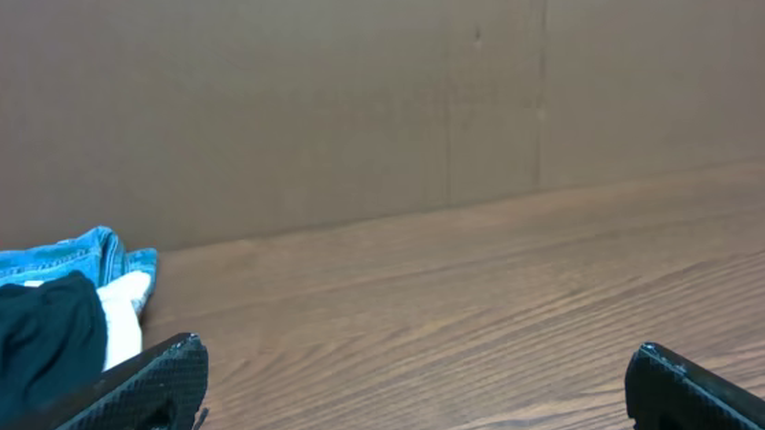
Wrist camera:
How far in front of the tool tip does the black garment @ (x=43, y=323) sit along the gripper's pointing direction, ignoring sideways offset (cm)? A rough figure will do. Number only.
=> 21
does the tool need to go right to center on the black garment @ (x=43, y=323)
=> no
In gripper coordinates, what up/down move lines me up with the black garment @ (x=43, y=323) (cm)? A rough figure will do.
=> 18 down
